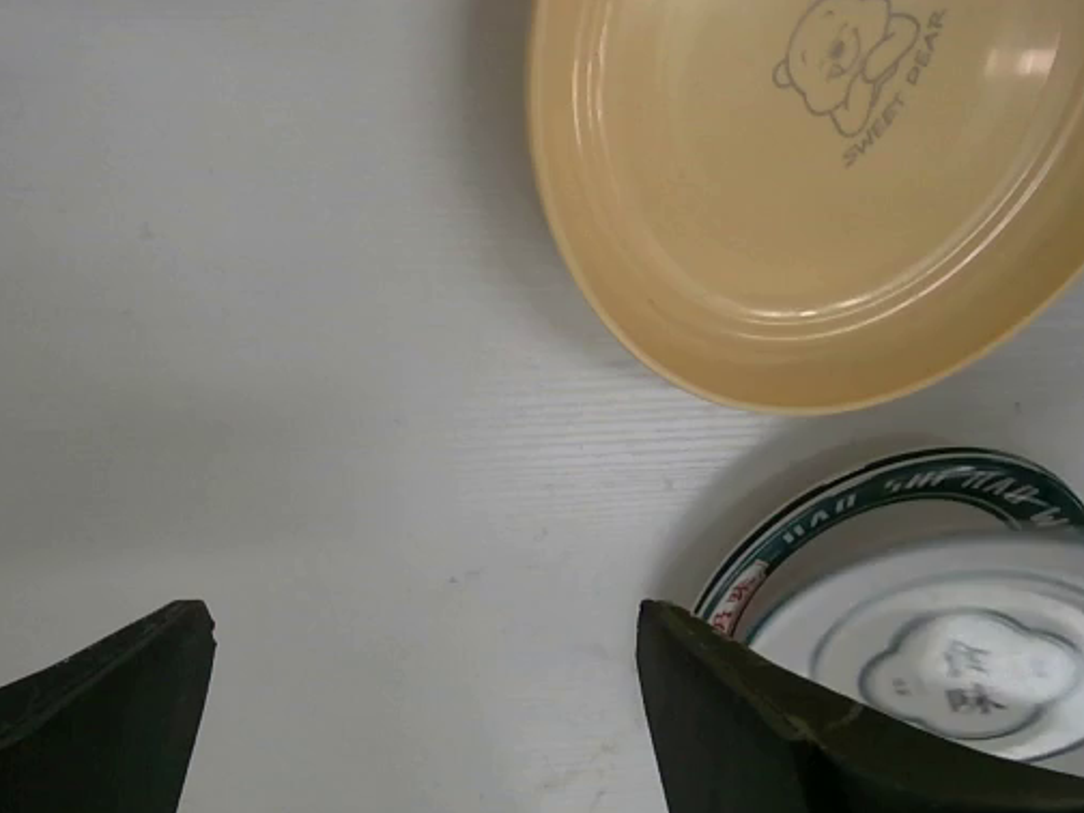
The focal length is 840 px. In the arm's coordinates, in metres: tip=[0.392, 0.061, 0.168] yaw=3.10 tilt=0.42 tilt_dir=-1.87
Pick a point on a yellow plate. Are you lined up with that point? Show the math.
Yellow plate: pixel (811, 201)
Where the gripper would land: (383, 366)
Error right in the image ≈ 0.136 m
Error up in the image ≈ 0.050 m
Image right, in the arm's axes = (cos(yaw), sin(yaw)) = (cos(3.10), sin(3.10)) = (-0.999, 0.042)
Image up, in the arm's axes = (-sin(yaw), cos(yaw)) = (-0.042, -0.999)
Move = error right * image right + error up * image up = 0.136 * (-0.999, 0.042) + 0.050 * (-0.042, -0.999) = (-0.138, -0.044) m
New position = tip + move = (0.392, 0.061) + (-0.138, -0.044) = (0.254, 0.017) m
Length of the move = sqrt((-0.138)^2 + (-0.044)^2) = 0.145 m
Lined up (within 0.02 m)? 0.145 >= 0.02, so no
